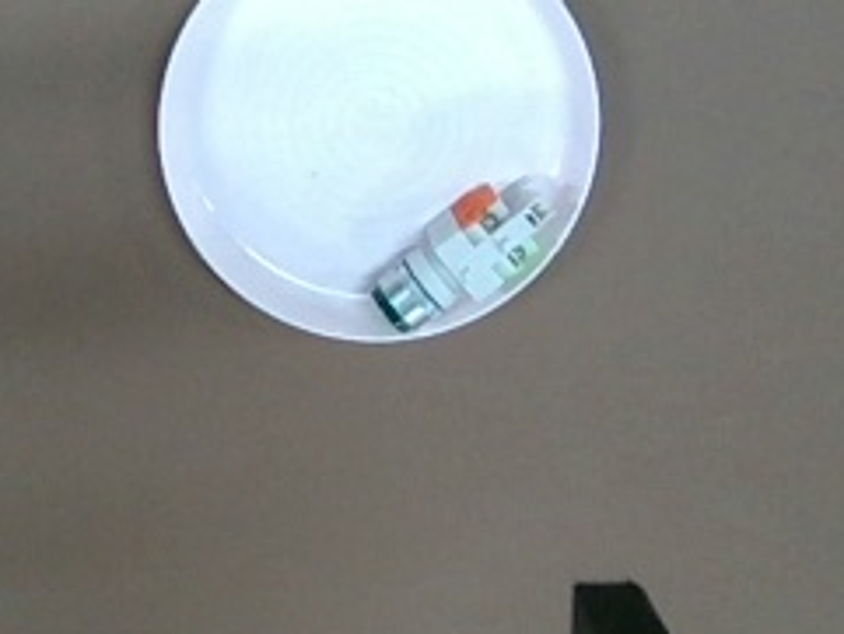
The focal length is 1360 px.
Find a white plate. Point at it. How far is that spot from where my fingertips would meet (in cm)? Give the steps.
Where the fingertips would meet: pixel (174, 611), depth ≈ 16.4 cm
White plate: pixel (376, 61), depth ≈ 57.5 cm
Forward = object depth - fingertip depth = 57.5 - 16.4 = 41.1 cm
Right of the fingertips ≈ 5.8 cm
Down from the fingertips ≈ -8.4 cm
Distance = √(forward² + right² + down²) = √(41.1² + 5.8² + (-8.4)²) = 42.3 cm
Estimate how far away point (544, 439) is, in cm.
60.7
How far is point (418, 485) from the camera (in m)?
0.612
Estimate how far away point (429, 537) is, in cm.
61.7
